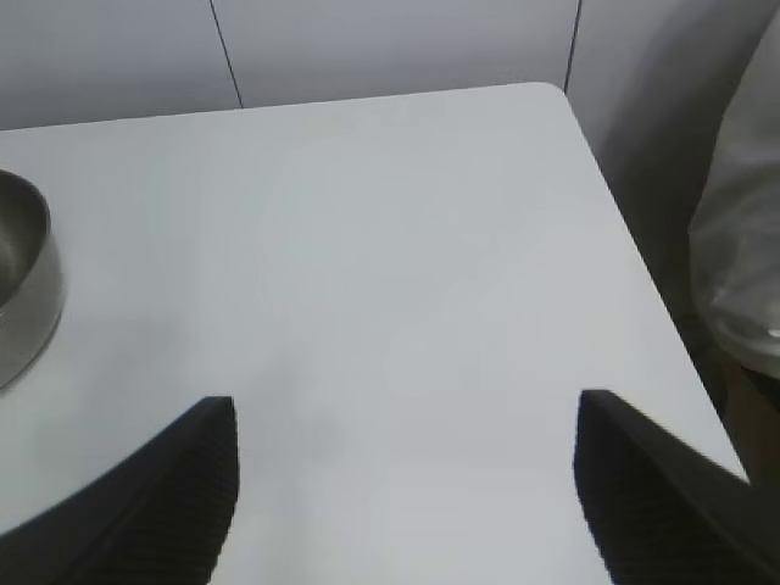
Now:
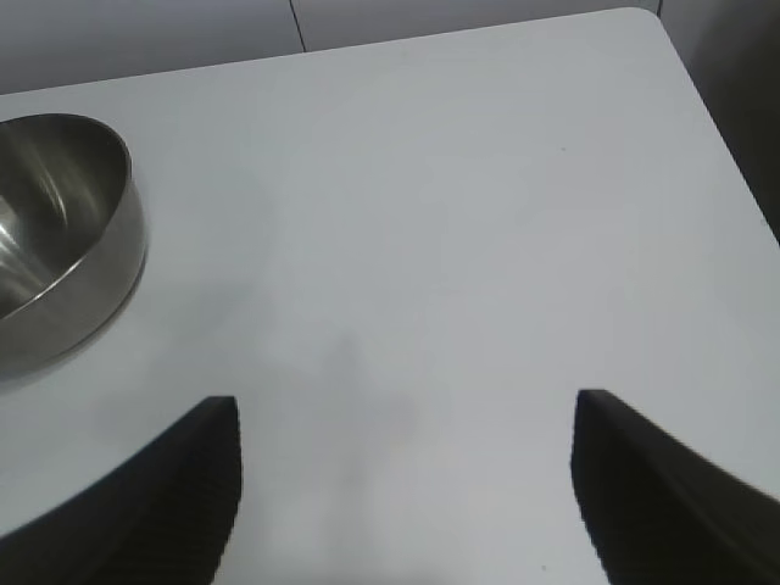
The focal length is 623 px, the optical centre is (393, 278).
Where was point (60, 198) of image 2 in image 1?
out of view
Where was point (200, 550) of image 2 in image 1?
on the gripper
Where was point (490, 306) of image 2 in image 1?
[400, 339]
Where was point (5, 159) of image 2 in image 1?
out of view
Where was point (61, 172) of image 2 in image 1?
out of view
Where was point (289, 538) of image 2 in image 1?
hidden
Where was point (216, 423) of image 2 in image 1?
on the gripper
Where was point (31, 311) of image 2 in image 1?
out of view
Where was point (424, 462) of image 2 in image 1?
[336, 488]
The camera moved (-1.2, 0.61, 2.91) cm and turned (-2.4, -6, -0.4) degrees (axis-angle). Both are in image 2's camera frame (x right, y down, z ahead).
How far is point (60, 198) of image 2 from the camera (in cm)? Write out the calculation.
In image 1: out of view, so can't triangulate
Depth ≈ 47.5 cm
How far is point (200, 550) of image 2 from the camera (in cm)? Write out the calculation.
In image 1: it moves with the camera, so can't triangulate
Depth ≈ 10.1 cm
